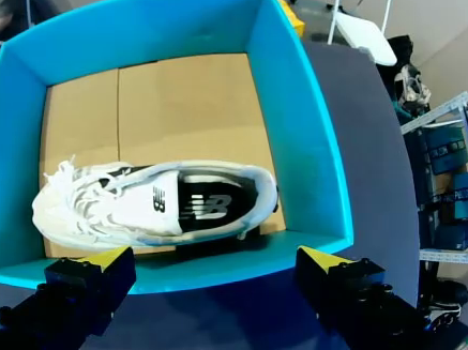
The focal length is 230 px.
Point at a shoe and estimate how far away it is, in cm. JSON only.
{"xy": [175, 203], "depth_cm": 17.6}
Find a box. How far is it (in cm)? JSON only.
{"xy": [204, 19], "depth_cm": 25.4}
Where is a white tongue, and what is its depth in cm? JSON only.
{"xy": [147, 207], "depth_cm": 18.1}
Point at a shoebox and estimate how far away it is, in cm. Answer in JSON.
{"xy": [159, 89], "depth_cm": 31.3}
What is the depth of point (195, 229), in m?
0.234
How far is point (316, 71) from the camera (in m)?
0.355
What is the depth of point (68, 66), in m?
0.271
